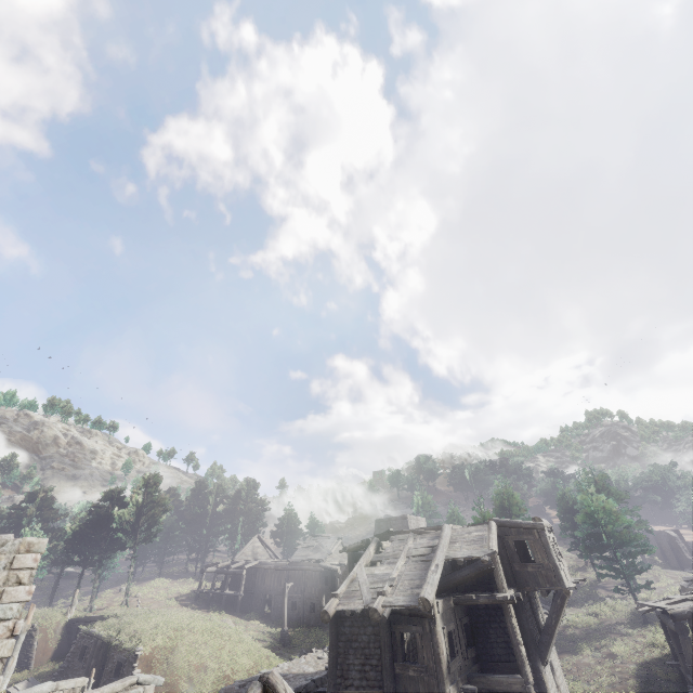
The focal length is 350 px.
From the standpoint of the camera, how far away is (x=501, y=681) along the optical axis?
14000mm

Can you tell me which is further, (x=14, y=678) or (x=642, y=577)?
(x=642, y=577)

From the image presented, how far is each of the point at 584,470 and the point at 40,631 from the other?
54.0 meters

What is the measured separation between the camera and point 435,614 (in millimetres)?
14211

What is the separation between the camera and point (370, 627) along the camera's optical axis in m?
15.1

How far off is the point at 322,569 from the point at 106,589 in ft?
123

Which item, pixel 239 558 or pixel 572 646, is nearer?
pixel 572 646

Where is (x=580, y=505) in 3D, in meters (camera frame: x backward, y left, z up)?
(-39.31, -26.60, -18.00)

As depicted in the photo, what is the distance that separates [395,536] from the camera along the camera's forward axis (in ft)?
67.6

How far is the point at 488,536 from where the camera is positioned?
1723cm

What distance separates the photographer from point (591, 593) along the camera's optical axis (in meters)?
34.3

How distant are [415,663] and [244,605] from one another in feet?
122

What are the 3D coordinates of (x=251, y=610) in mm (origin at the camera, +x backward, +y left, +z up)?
(-41312, 11296, -31436)

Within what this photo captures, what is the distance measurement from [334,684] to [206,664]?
13643mm

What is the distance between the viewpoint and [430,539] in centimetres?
1897

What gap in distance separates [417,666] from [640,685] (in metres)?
15.4

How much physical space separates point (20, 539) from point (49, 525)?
1922 inches

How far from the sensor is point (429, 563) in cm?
1677

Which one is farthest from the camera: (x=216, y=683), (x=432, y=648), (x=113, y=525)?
(x=113, y=525)

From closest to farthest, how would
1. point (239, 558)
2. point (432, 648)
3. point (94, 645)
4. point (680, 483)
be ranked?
point (432, 648) → point (94, 645) → point (239, 558) → point (680, 483)

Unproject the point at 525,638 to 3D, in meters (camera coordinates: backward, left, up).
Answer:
(-15.81, -8.18, -13.32)

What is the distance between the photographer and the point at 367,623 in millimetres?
15266

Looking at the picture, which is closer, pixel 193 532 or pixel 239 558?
pixel 239 558
